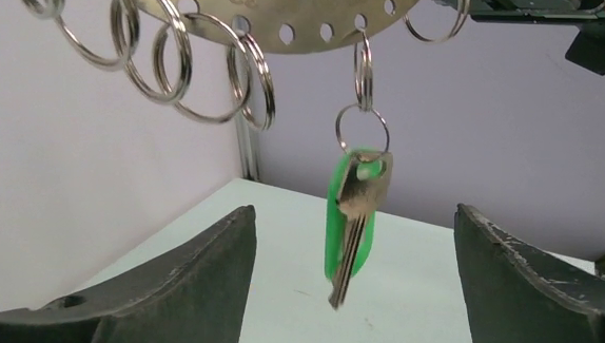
1. Determine the distance from point (471, 29) to point (45, 137). Answer in millimeters.
627mm
2. Give me the depth of point (337, 207). Answer in millimeters.
137mm
3. Give me the range from the camera to point (112, 234). Answer in millimeters.
767mm
